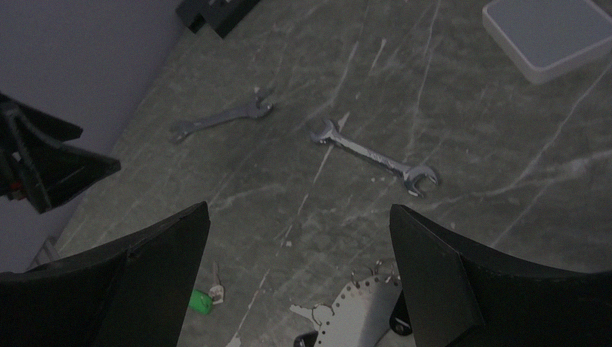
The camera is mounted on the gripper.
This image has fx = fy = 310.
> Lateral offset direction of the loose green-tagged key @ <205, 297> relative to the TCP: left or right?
left
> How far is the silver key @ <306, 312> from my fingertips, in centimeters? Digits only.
21.7
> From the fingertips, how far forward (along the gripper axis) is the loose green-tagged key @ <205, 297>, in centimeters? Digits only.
4.8
